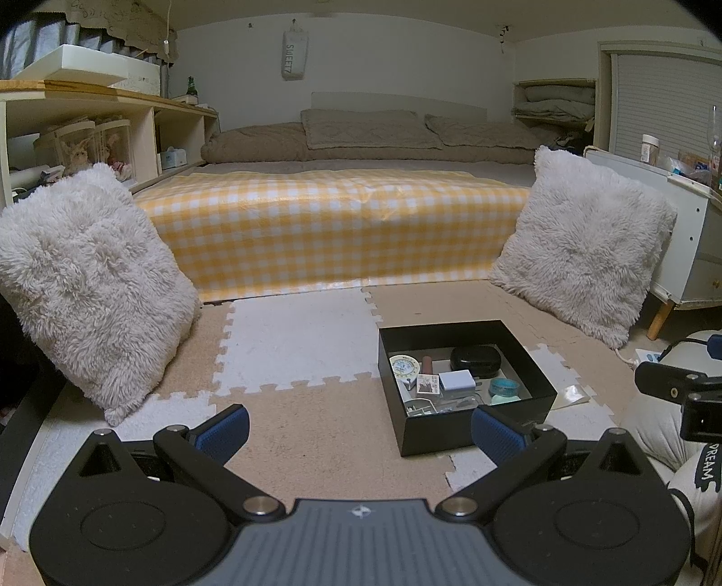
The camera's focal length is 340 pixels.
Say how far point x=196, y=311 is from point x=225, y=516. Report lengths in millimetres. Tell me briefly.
Just about 652 mm.

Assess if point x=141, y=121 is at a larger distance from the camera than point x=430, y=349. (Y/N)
Y

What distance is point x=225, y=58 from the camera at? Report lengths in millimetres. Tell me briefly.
Maybe 1400 mm.

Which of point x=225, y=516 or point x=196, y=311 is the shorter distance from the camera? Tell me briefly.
Going with point x=225, y=516.

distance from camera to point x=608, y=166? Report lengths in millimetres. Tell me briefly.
Point x=608, y=166 sits about 600 mm away.

